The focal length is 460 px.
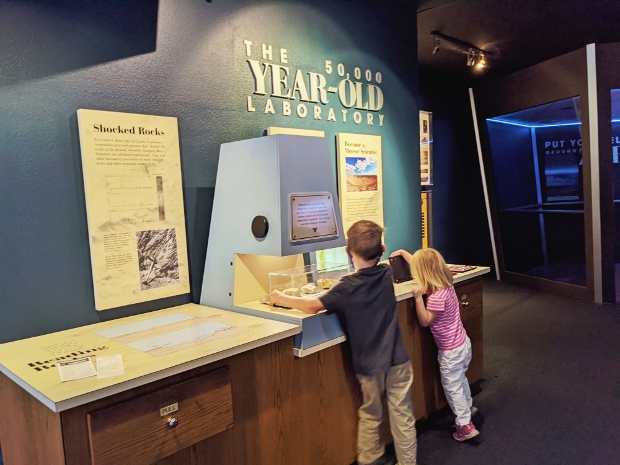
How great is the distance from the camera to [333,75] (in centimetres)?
309

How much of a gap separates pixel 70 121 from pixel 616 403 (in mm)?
3575

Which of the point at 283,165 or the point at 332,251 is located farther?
the point at 332,251

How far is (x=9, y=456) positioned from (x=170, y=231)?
1.11m

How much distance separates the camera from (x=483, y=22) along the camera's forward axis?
4.46 metres

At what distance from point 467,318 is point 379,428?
45.9 inches

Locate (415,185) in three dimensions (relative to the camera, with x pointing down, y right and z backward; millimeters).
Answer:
(-382, 862, -3793)

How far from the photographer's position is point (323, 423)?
2105 millimetres

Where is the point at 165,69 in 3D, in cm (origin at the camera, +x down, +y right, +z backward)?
(-81, -72, -231)

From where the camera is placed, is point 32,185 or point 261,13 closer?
point 32,185

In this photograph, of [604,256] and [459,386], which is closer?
[459,386]

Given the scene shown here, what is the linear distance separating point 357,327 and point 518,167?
612 centimetres

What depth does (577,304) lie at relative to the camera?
18.0 ft

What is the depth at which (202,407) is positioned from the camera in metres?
1.62

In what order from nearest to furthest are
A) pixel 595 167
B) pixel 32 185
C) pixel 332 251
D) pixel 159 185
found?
pixel 32 185 < pixel 159 185 < pixel 332 251 < pixel 595 167

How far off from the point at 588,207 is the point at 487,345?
2.36 m

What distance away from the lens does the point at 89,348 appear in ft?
5.69

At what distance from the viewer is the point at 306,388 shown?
2029mm

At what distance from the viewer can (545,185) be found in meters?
7.10

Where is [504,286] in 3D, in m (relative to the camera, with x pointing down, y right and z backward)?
(0.78, 2.78, -6.66)

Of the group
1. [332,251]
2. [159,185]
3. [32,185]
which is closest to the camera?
[32,185]

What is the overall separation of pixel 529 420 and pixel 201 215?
2312mm

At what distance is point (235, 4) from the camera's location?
101 inches
